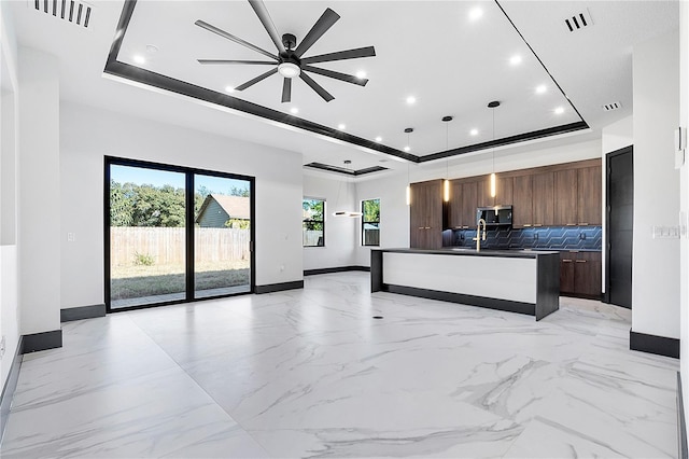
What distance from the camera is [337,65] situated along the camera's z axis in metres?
3.89

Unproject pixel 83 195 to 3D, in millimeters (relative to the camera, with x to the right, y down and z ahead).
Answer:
(-3679, -478, 4727)

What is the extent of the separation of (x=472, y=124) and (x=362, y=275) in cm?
536

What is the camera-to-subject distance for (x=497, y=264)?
511 centimetres

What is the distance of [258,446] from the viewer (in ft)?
6.12

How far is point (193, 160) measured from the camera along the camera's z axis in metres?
5.85

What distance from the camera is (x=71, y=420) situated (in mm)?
2156

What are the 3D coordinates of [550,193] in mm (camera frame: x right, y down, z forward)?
(4170, -730, 6785)

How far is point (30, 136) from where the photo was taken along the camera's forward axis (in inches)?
131

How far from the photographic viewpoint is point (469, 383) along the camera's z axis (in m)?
2.63

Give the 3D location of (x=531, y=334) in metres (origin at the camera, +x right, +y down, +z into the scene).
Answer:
(2.17, 1.22, 3.90)

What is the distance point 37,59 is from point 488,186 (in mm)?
7769

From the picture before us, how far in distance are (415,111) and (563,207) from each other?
372 cm

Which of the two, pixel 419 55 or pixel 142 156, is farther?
pixel 142 156

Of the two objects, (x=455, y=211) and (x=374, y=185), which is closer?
(x=455, y=211)

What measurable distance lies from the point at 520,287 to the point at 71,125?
6730 mm

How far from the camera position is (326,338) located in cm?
376

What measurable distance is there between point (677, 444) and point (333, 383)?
209 centimetres

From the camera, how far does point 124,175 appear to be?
524cm

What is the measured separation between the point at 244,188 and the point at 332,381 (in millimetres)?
4829

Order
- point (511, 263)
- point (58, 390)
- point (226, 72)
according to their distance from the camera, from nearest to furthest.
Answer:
point (58, 390) < point (226, 72) < point (511, 263)

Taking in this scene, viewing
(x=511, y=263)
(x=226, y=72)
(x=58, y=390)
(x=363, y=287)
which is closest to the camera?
(x=58, y=390)

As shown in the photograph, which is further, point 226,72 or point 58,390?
point 226,72
